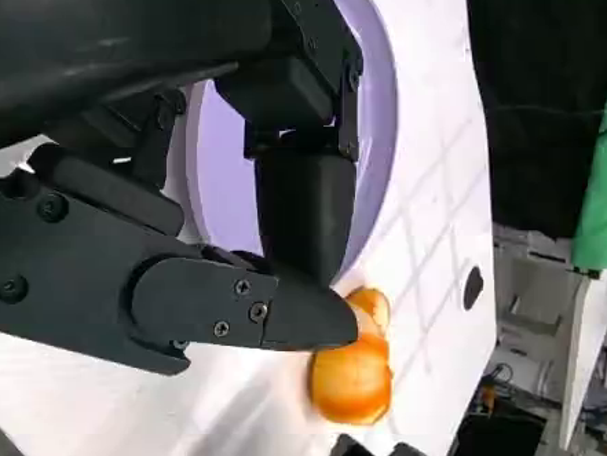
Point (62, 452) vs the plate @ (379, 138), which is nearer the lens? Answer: point (62, 452)
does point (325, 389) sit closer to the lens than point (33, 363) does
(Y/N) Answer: N
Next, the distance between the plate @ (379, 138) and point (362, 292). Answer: 122 millimetres
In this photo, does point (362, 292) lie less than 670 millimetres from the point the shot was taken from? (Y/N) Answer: Y
